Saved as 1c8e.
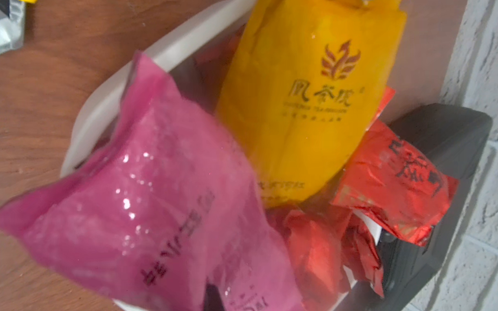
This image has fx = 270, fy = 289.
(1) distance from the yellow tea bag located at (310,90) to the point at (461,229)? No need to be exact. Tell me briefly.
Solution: Looks like 0.47 metres.
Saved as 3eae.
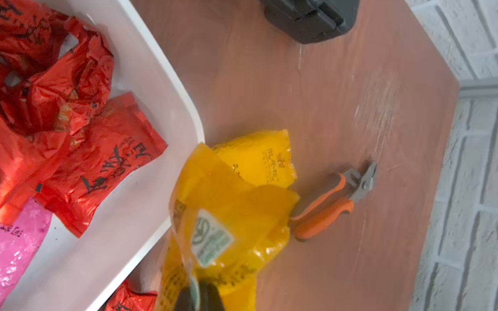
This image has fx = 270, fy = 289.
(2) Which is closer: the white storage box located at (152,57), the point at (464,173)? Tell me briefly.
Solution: The white storage box located at (152,57), I think.
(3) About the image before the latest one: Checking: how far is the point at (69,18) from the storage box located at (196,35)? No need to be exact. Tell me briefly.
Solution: roughly 0.07 metres
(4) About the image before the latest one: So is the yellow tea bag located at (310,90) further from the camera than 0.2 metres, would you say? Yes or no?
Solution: No
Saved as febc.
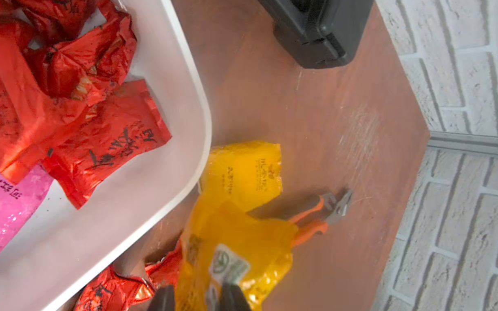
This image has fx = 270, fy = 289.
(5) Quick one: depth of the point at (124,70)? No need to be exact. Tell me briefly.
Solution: 0.17 metres, roughly.
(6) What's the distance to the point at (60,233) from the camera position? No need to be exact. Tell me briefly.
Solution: Looks like 0.18 metres.
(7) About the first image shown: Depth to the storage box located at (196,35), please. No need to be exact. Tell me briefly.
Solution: Close to 0.10 metres.
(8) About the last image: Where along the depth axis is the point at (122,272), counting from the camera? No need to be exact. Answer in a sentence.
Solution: Its depth is about 0.24 metres.
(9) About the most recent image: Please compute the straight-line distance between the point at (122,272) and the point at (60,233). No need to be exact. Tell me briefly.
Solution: 0.08 metres or so.
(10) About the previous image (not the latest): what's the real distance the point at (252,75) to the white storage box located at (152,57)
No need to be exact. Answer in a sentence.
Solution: It's about 0.15 metres.
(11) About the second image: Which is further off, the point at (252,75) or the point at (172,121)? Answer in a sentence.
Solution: The point at (252,75) is further.
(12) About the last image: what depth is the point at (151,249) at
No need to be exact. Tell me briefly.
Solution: About 0.25 metres from the camera.
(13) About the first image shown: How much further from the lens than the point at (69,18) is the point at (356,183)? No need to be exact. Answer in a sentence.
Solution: The point at (356,183) is farther by 0.05 metres.
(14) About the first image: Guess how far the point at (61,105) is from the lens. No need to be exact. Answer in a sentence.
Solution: It's about 0.12 metres away.
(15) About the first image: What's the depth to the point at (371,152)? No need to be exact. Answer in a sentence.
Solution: The point at (371,152) sits about 0.17 metres away.
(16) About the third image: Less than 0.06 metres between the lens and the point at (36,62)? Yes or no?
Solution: No
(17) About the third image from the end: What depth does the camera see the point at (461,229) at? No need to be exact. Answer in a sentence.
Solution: The depth is 0.47 metres.
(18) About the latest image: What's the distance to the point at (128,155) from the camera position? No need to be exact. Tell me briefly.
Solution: About 0.17 metres.
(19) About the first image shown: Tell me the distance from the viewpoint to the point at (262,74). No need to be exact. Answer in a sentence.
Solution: That's 0.10 metres.
